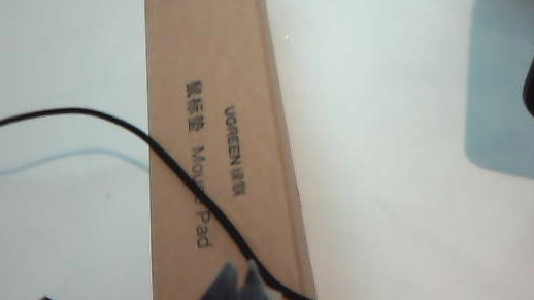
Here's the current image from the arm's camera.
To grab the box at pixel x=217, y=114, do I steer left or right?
left
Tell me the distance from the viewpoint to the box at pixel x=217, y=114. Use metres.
0.239 meters
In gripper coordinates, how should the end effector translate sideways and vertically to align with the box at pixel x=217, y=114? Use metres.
left by 0.028 meters, then down by 0.045 meters
